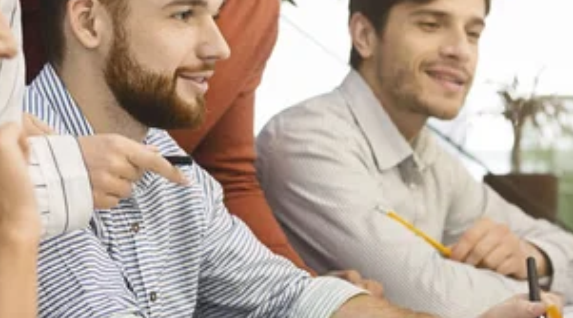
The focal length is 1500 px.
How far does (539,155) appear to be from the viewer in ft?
10.8

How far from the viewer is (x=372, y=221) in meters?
2.55

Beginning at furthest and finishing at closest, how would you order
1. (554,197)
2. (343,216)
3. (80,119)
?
1. (554,197)
2. (343,216)
3. (80,119)

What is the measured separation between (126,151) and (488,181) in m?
1.69

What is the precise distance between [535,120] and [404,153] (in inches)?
25.9

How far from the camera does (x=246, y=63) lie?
2.63 meters

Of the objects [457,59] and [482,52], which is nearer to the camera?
[457,59]

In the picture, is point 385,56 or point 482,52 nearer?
point 385,56

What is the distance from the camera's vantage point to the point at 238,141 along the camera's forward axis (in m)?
2.57

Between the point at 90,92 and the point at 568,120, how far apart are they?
5.55ft

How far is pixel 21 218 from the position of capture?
3.75 feet

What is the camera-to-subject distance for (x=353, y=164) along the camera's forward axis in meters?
2.64

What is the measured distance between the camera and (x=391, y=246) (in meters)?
2.50

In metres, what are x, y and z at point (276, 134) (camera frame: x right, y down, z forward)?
(-0.02, -0.04, 2.71)

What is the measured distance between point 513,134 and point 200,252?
4.89ft

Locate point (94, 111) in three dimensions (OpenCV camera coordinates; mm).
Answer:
(-242, -60, 1920)

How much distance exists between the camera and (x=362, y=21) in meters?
2.92

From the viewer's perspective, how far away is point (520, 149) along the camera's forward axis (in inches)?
129

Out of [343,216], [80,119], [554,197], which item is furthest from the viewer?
[554,197]

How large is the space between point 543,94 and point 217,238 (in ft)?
5.14

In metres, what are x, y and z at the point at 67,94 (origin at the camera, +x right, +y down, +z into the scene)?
(-0.27, -0.08, 1.92)

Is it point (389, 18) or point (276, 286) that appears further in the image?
point (389, 18)

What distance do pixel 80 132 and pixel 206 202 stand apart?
21 centimetres
